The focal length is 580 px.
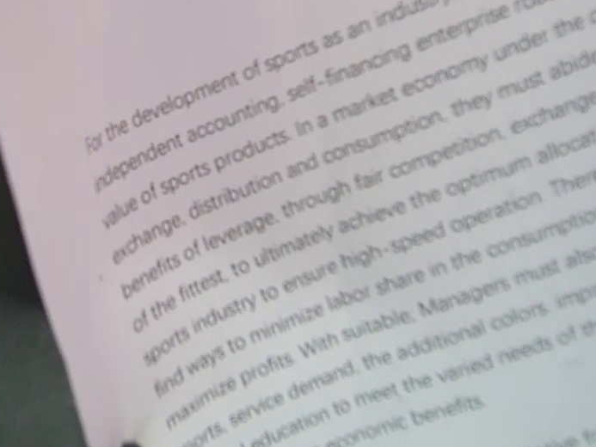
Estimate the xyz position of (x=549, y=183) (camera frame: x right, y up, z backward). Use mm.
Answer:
(45, 8, -133)

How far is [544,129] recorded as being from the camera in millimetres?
130

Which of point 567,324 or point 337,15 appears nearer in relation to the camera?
point 337,15

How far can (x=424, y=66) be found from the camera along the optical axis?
0.392 feet

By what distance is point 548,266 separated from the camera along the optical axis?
0.448 ft

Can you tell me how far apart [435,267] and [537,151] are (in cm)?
2.8

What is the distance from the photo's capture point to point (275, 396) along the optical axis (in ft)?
0.420

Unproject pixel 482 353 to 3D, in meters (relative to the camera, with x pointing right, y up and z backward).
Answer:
(0.033, -0.023, -0.137)

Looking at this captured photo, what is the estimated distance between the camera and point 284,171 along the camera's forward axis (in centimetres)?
11.7

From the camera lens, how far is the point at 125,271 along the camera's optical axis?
0.112 metres

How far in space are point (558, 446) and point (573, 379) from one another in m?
0.014

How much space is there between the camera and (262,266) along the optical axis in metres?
0.120

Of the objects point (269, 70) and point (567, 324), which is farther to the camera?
point (567, 324)

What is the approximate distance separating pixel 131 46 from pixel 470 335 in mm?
87

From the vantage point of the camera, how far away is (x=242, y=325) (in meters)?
0.122

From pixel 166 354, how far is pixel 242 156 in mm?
41

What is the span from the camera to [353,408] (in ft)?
0.437

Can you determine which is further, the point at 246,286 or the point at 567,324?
the point at 567,324

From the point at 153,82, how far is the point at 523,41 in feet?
0.229

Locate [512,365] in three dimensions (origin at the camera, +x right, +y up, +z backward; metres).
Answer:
(0.039, -0.025, -0.140)

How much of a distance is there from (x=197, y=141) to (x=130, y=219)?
0.019 meters
